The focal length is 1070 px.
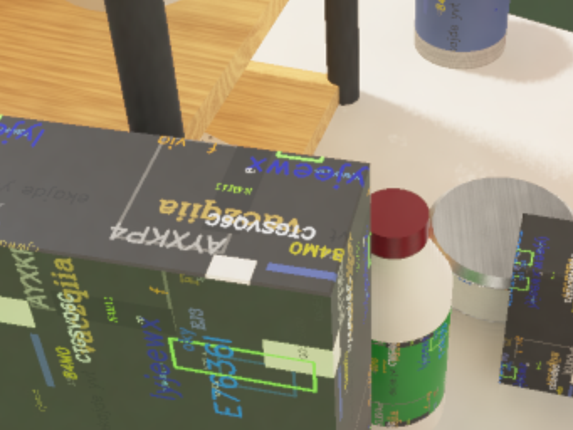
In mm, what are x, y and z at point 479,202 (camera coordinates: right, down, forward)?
(107, -7, 586)

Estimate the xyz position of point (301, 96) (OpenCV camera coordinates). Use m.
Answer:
(0.010, -0.077, 0.693)

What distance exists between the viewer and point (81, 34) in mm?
526

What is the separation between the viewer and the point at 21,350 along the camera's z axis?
36.7cm

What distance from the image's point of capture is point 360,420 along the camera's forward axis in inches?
16.23

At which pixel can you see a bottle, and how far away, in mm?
(407, 319), 456 mm

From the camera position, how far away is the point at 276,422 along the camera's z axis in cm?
35.9

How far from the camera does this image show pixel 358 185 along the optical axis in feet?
1.113

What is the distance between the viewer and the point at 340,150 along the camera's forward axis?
0.677 m

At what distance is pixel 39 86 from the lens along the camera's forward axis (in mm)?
497

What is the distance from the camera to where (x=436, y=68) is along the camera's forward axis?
0.734 m
